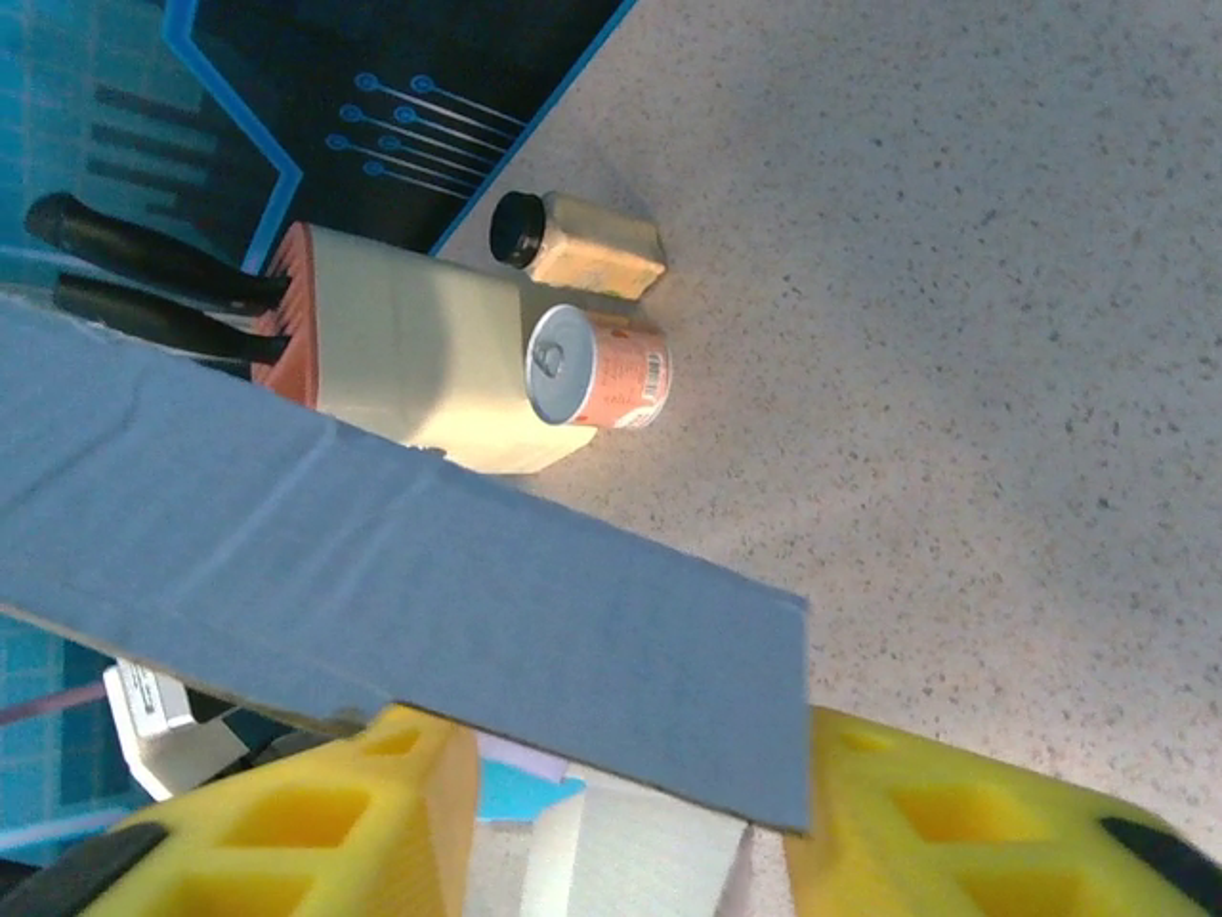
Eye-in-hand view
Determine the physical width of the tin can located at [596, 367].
6.6 cm wide.
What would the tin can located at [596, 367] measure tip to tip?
I'd guess 9.6 cm.
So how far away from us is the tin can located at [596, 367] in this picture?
43.7 cm.
